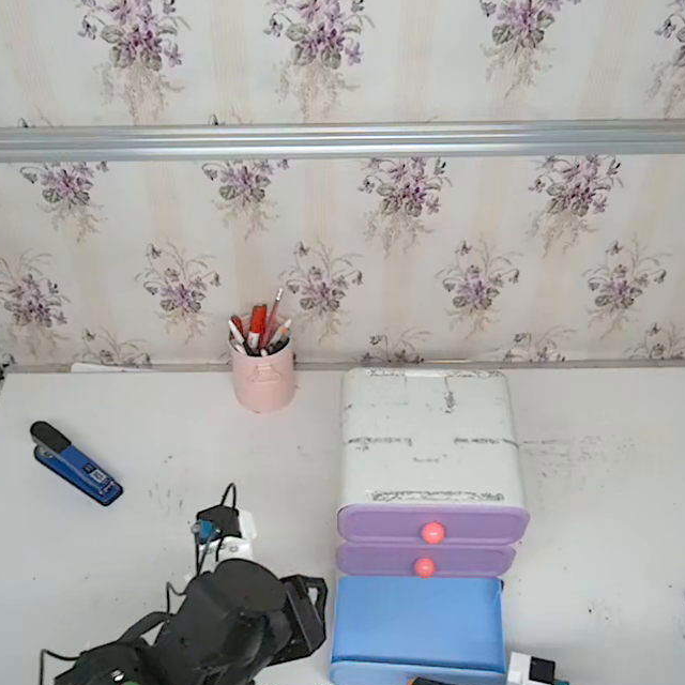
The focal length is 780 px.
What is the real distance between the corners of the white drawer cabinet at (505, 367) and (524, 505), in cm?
17.9
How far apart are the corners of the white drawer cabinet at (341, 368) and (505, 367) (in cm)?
18.9
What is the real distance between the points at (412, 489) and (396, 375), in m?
0.16
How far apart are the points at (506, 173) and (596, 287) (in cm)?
25.2
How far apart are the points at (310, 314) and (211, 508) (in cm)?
57.8
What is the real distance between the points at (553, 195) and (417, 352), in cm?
32.0
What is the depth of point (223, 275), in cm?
114.8
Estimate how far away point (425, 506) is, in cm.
79.9
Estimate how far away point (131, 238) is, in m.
1.10
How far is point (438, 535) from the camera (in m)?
0.81
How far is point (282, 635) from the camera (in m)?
0.57
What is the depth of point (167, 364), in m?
1.26
